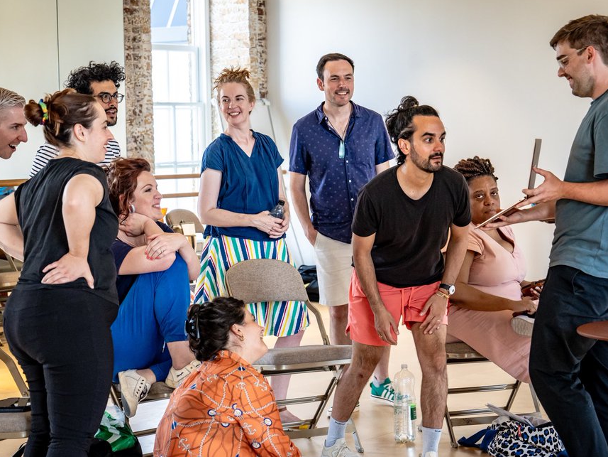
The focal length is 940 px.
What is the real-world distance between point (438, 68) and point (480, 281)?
17.0 ft

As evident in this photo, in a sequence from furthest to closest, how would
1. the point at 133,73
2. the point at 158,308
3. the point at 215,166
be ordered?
the point at 133,73 → the point at 215,166 → the point at 158,308

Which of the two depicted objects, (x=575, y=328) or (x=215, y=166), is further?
(x=215, y=166)

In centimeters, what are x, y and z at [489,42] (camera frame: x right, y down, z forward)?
(171, -172, 874)

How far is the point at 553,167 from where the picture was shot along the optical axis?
827 cm

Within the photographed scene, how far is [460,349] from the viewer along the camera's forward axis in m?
4.35

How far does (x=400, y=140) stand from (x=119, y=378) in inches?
58.0

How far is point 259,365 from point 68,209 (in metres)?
1.51

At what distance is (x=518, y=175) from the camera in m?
8.58

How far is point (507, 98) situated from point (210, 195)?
4.83 metres

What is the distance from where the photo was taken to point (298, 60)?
1086 cm

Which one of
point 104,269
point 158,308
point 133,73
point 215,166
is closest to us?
point 104,269

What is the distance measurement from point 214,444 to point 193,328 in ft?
1.28

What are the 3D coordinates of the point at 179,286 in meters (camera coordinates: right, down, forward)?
(-0.52, 0.24, 3.88)

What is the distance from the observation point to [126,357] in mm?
3755

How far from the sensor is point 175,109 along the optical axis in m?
11.4

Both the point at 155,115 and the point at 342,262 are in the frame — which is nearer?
the point at 342,262

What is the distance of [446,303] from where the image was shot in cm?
388

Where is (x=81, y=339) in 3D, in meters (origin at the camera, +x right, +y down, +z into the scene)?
(-0.68, 0.34, 2.86)

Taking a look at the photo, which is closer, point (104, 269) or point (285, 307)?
point (104, 269)

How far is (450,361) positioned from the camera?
437 cm

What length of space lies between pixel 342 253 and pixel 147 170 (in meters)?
1.40

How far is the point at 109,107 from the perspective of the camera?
4493 mm
